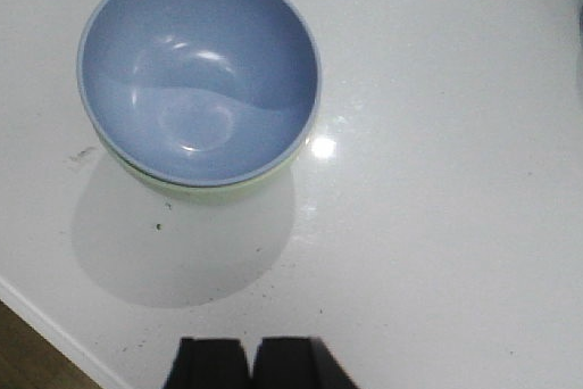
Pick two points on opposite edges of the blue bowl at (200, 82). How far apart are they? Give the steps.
True size ≈ 13.4 cm
Opposite edges: (78, 78), (318, 78)
Size in the image = 318 - 78 = 240 px
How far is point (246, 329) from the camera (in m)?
0.328
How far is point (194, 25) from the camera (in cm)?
35.6
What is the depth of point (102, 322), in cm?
32.9
